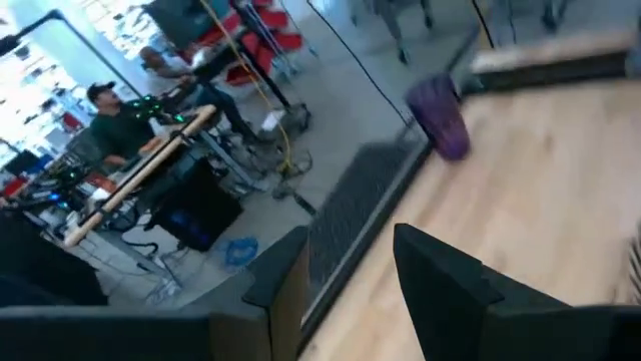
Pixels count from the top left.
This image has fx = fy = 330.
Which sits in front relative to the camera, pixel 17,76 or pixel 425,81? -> Pixel 425,81.
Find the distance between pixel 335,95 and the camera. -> About 3.35 m.
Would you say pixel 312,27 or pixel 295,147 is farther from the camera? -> Pixel 312,27.
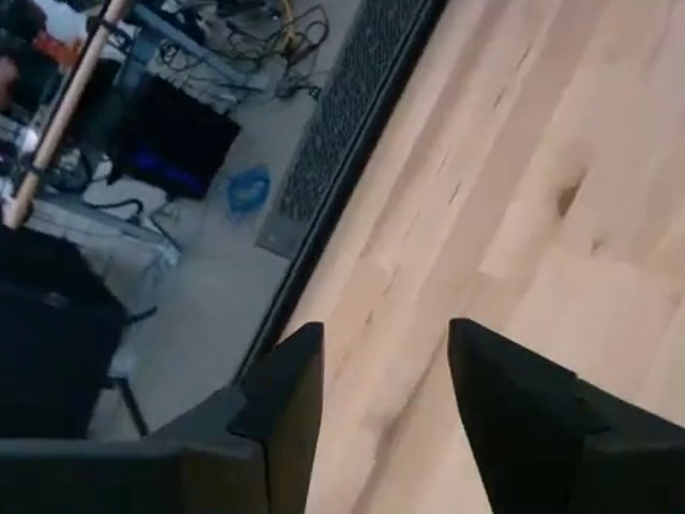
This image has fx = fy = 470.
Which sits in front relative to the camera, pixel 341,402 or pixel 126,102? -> Pixel 341,402.
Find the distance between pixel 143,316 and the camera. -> About 2.63 m.
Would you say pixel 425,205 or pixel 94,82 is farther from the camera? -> Pixel 94,82.
